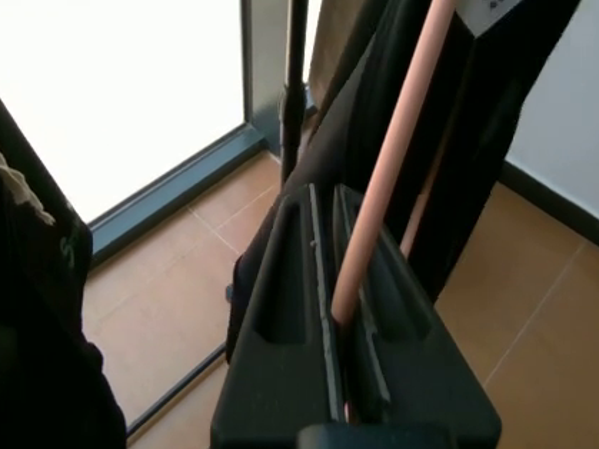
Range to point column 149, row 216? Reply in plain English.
The range from the camera to point column 149, row 216 is 53.1 in.
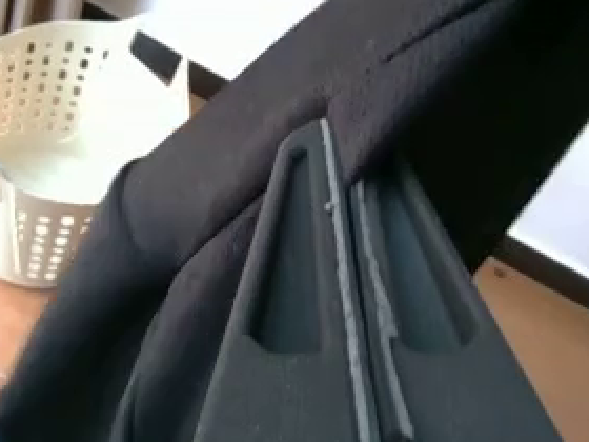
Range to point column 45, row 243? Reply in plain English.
The range from the camera to point column 45, row 243 is 41.4 in.
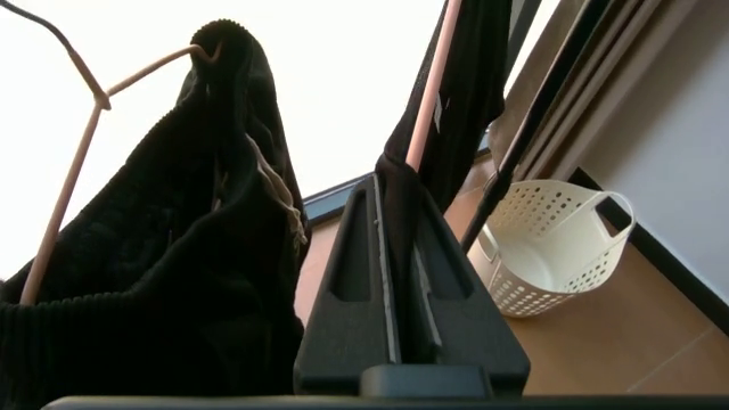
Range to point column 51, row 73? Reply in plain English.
The range from the camera to point column 51, row 73 is 29.2 in.
